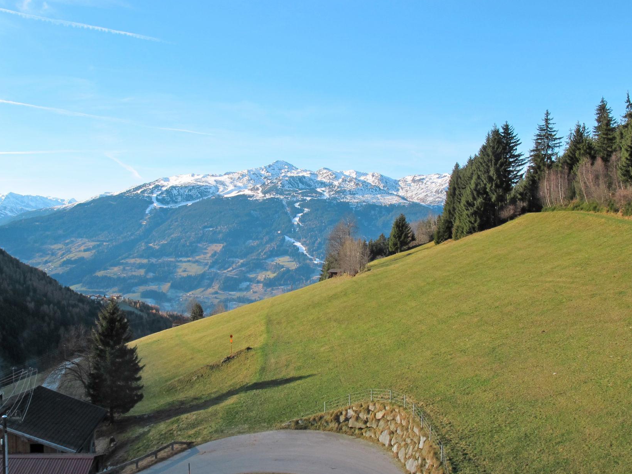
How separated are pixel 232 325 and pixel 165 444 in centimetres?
3656

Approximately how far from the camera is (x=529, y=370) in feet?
87.4

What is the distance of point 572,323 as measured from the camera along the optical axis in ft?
102

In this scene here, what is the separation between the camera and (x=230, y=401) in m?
36.7

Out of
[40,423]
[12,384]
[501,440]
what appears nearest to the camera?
[501,440]

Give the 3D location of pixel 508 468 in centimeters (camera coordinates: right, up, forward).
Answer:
(729, -881, 1848)

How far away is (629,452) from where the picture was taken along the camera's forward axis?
17766mm

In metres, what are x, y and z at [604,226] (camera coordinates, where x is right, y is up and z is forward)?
(28.95, 1.10, 48.62)

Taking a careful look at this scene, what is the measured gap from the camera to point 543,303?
36148 mm

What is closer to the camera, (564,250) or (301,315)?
(564,250)

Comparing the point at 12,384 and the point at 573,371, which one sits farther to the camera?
the point at 12,384

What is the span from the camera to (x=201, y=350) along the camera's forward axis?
57.2 meters

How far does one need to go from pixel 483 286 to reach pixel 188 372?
102 ft

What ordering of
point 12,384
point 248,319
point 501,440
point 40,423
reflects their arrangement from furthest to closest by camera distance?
point 248,319
point 12,384
point 40,423
point 501,440

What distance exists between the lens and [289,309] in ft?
208

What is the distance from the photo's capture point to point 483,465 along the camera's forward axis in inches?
751

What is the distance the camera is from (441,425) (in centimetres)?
2290

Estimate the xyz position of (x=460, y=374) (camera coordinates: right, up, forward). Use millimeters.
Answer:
(8582, -8193, 28765)

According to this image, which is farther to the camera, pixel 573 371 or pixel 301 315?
pixel 301 315

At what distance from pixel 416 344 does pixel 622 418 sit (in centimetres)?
1769

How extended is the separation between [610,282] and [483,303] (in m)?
9.38

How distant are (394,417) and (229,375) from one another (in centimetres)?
2366

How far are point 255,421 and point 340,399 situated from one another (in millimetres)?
5740
